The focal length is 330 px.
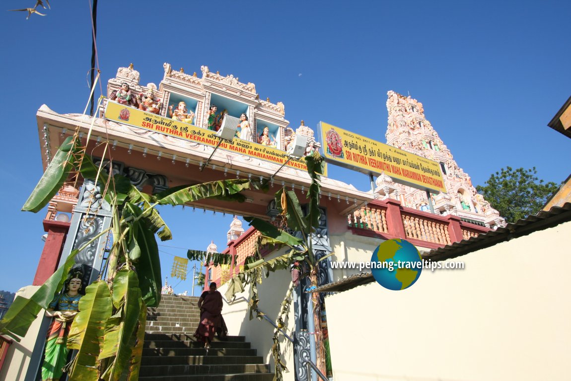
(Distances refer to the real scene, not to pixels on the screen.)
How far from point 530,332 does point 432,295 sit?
0.88 meters

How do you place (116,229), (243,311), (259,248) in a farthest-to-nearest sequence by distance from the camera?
(243,311), (259,248), (116,229)

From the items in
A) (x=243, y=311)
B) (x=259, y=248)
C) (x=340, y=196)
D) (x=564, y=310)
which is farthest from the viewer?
(x=243, y=311)

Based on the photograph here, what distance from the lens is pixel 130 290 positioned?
137 inches

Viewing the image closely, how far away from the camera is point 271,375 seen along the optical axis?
6.14 meters

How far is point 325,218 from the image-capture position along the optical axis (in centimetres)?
709

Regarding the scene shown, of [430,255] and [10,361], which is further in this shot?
[10,361]

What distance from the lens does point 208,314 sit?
22.5 feet

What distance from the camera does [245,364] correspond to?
21.0 feet

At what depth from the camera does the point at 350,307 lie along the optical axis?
14.2 ft

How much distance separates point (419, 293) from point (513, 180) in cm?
2833

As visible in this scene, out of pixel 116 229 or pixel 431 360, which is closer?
pixel 431 360

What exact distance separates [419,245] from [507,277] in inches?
214

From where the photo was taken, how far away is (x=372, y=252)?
7508mm

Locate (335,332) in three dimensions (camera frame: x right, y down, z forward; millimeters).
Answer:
(700, 1972, 4523)

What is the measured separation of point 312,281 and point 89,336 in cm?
313

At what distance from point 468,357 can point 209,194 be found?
12.7 feet

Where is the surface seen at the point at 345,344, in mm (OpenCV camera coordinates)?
(792, 2021, 4277)

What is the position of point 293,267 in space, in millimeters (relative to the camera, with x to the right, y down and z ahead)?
(147, 1480, 6227)

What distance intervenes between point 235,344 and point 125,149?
15.7 feet

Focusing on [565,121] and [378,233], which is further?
[378,233]

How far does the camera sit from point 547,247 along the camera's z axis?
2.55 meters

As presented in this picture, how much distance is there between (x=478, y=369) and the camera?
2.79m
